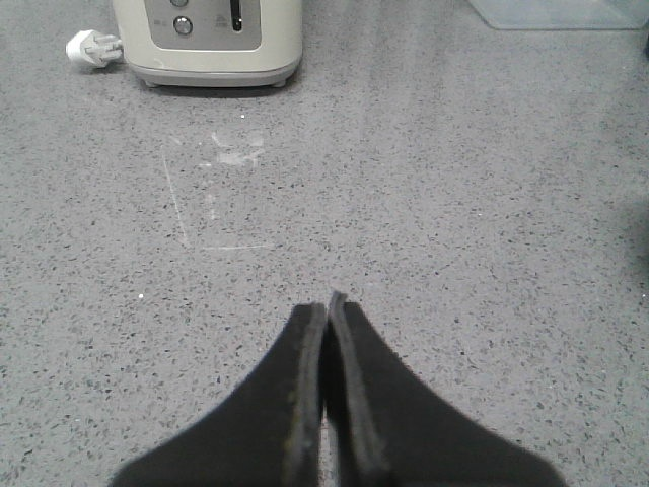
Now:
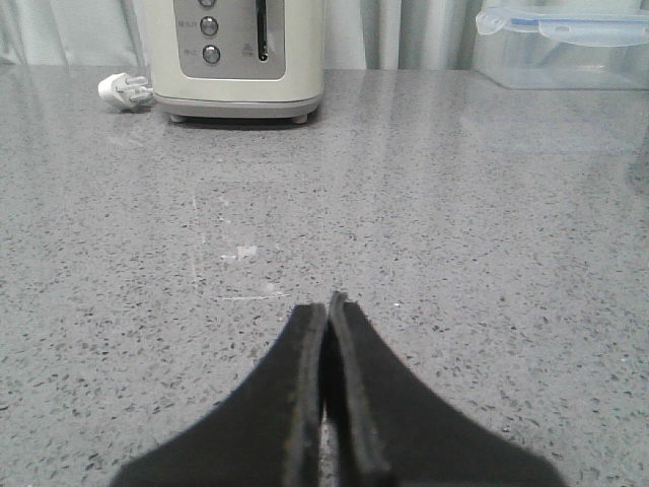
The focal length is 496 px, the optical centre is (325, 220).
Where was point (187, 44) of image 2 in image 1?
[156, 14]
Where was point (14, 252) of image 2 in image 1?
[11, 272]
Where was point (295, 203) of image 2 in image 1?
[274, 202]
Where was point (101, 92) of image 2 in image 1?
[70, 54]
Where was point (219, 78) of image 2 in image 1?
[192, 49]
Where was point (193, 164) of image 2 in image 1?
[172, 150]
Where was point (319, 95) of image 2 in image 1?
[298, 59]
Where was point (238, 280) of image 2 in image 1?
[222, 303]
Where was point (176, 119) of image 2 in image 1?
[151, 85]
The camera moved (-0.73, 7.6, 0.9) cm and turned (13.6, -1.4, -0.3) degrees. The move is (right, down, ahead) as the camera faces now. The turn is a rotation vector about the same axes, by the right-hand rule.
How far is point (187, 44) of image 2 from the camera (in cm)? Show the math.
In image 1: (156, 14)
Lens distortion: small
Corrected for the turn = (156, 14) rotated by (-13.6, 1.4, 0.3) degrees = (181, 142)
Parallax in y = 142 - 44 = 98 px
Pixels from centre = 142 - 220 = -78 px
Depth = (focal length × move down - pixels from centre × move ahead) / parallax = (496 × 7.6 - (-78) × 0.9) / 98 = (3769.6 - (-70.2)) / 98 = 3839.8 / 98 = 39.2 cm
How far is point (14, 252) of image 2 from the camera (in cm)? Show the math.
In image 1: (11, 272)
Lens distortion: small
Corrected for the turn = (11, 272) rotated by (-13.6, 1.4, 0.3) degrees = (11, 393)
Parallax in y = 393 - 252 = 141 px
Pixels from centre = 393 - 220 = 173 px
Depth = (focal length × move down - pixels from centre × move ahead) / parallax = (496 × 7.6 - 173 × 0.9) / 141 = (3769.6 - 155.7) / 141 = 3613.9 / 141 = 25.6 cm
